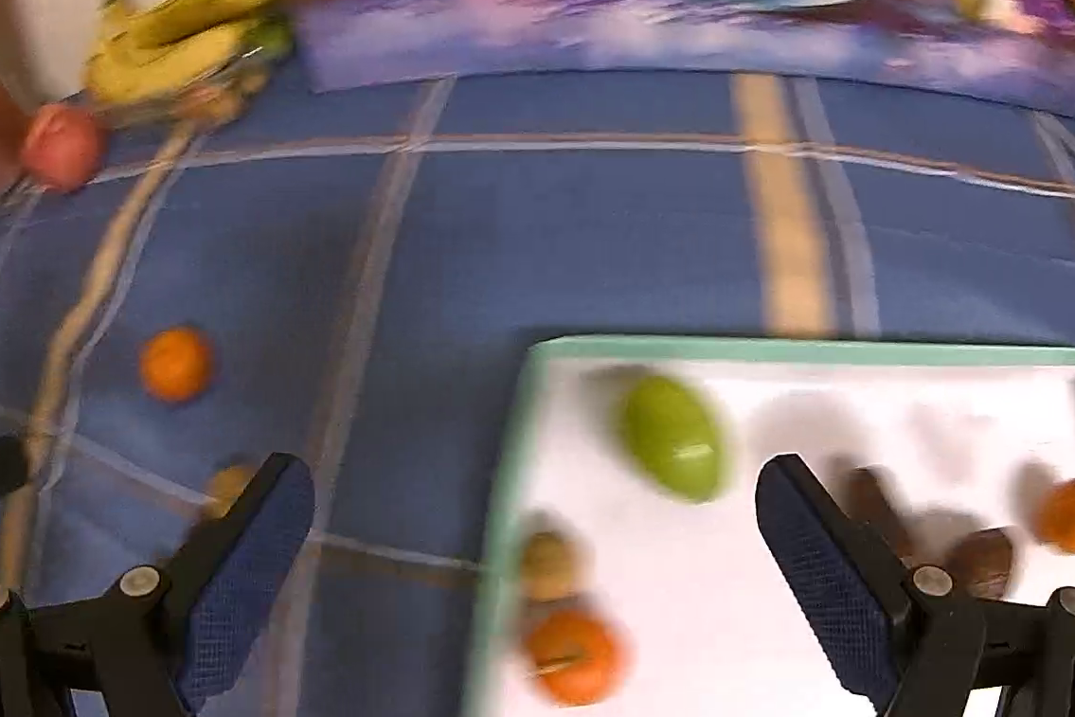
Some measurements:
<question>Is it false that the white tray at x=818, y=352 sits left of the photo's centre?
1) no
2) yes</question>
<answer>2</answer>
<question>Which side of the image is free of the white tray at x=818, y=352, right or left?
1) left
2) right</question>
<answer>1</answer>
